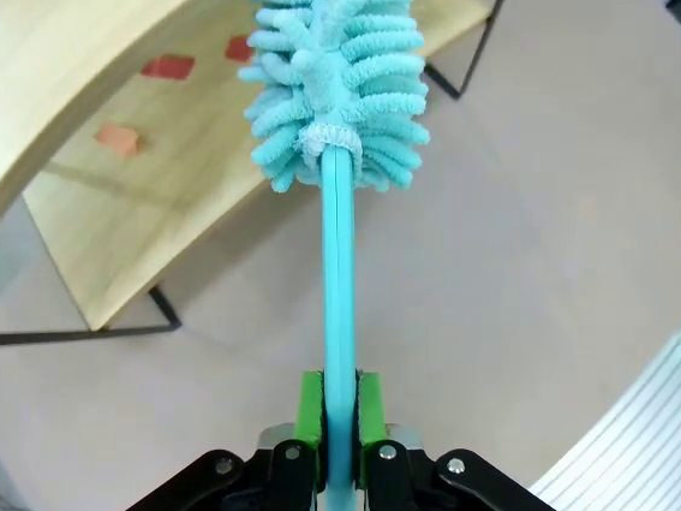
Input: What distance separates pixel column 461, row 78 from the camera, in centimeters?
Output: 46.6 centimeters
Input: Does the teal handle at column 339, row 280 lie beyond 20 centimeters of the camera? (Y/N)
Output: N
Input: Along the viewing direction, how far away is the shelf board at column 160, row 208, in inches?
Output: 11.7 inches
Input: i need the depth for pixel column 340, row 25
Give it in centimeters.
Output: 12.1 centimeters
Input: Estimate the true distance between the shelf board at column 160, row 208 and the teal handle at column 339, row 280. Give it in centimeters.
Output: 22.0 centimeters
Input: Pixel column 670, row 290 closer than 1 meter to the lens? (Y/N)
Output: Y
